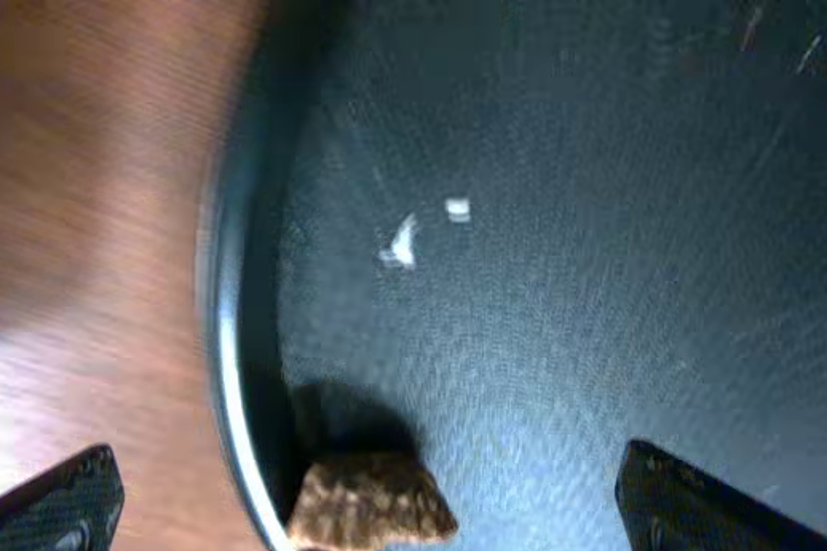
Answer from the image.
### What distance is the round black tray @ (232, 320) from the robot's fingertips? Give it in cm.
5.5

